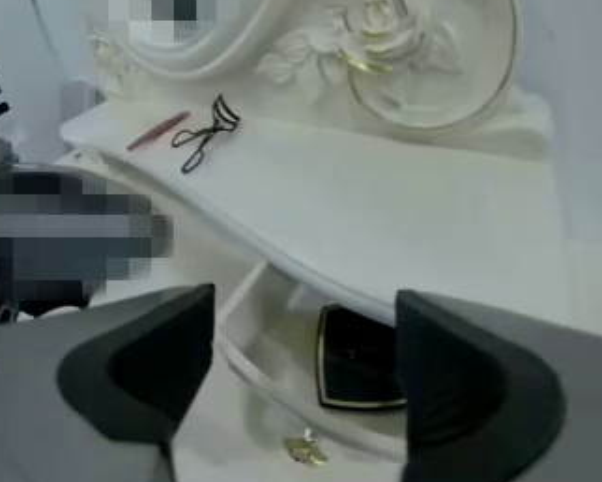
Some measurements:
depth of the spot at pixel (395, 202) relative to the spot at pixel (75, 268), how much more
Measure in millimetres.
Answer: About 69 mm further away.
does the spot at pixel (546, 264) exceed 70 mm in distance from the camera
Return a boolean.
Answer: True
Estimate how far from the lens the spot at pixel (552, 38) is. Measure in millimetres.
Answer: It's roughly 100 mm from the lens.
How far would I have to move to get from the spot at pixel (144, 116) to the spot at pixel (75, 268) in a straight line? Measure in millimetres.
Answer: About 349 mm.
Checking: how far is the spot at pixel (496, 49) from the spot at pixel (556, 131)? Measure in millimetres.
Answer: Looks like 73 mm.
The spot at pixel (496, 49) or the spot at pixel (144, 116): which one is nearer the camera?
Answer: It looks like the spot at pixel (496, 49) is nearer.
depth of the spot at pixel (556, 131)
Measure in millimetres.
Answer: Around 137 mm.
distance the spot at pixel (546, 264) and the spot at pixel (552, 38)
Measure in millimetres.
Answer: About 130 mm, straight-line.
